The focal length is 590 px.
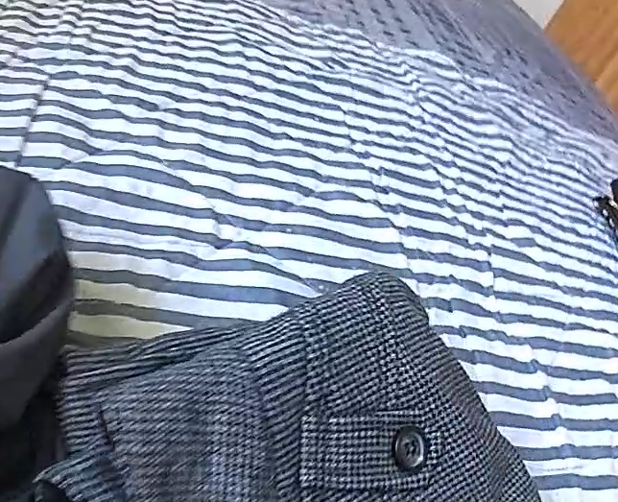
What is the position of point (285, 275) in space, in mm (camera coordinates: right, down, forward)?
(-12, 13, 310)

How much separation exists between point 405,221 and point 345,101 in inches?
5.66

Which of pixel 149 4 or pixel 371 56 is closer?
pixel 149 4

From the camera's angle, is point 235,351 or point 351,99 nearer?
point 235,351

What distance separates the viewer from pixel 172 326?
0.258 meters

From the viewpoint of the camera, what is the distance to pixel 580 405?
0.338 m

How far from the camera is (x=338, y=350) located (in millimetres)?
219

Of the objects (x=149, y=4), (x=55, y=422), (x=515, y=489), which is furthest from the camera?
(x=149, y=4)

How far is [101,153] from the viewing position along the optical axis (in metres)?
0.323

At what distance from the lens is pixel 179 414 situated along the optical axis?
0.611 feet

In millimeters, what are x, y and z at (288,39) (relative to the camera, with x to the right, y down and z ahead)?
(-18, -197, 524)

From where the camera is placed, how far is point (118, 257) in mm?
275

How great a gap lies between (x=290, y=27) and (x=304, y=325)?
412mm

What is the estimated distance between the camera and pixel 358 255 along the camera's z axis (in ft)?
1.131

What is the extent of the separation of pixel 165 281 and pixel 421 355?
124 mm

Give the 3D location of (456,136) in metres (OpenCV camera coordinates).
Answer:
(0.132, -0.107, 0.522)

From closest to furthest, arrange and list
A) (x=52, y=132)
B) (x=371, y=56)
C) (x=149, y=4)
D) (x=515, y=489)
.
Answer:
(x=515, y=489)
(x=52, y=132)
(x=149, y=4)
(x=371, y=56)

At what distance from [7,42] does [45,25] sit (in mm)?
44

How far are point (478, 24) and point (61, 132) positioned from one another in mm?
853

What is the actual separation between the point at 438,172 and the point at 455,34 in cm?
49.0

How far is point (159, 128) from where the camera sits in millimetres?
360

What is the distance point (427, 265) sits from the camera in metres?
0.366
